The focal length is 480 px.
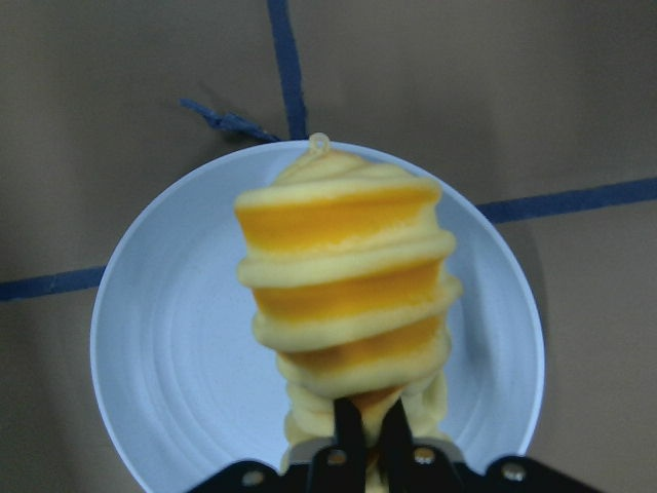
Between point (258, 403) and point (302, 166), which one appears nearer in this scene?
point (302, 166)

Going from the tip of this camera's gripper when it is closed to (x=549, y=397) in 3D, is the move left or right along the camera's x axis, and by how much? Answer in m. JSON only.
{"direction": "right", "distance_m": 0.094}

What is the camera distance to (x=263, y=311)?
131mm

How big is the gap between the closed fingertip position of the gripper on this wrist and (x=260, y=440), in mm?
102

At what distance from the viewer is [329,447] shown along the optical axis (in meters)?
0.118

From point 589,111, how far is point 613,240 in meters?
0.059

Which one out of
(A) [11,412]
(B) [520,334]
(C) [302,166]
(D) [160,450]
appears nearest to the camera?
(C) [302,166]

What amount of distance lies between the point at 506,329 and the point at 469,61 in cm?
11.8

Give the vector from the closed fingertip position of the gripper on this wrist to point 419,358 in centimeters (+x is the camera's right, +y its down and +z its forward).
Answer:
(1.3, -2.7, -2.8)

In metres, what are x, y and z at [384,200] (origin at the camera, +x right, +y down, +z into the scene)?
(0.014, -0.012, 0.127)

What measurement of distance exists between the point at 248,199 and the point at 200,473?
173 millimetres

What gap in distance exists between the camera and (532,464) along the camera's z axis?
0.348 ft

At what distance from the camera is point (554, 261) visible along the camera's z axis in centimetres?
21.9

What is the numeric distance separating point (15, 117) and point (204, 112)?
9.5cm

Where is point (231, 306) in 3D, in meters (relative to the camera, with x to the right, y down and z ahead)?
(-0.048, 0.029, 0.232)

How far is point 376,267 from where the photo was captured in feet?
0.407

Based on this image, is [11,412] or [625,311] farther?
[11,412]

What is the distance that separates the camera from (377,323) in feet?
0.411

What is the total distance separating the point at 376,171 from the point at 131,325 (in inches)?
6.04

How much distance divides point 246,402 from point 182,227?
0.093 meters

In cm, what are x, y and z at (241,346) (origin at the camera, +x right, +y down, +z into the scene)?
(-4.4, 4.9, 23.5)

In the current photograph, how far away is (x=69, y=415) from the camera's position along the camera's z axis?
0.824 feet

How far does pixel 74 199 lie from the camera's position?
0.232 meters

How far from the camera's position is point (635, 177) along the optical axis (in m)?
0.210

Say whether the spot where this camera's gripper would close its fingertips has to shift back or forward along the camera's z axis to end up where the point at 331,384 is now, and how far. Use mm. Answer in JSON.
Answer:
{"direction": "back", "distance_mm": 32}

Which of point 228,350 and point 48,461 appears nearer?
point 228,350

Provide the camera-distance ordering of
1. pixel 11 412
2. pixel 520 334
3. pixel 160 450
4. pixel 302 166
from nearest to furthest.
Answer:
pixel 302 166 → pixel 520 334 → pixel 160 450 → pixel 11 412
